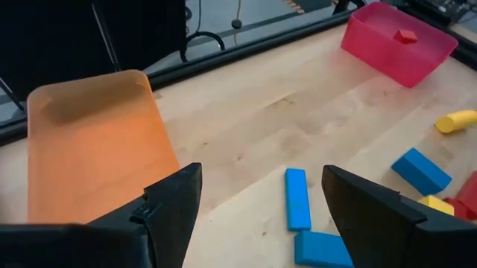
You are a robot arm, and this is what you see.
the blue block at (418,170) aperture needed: 4 cm
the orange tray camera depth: 30 cm
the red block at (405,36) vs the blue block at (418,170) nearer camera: the blue block
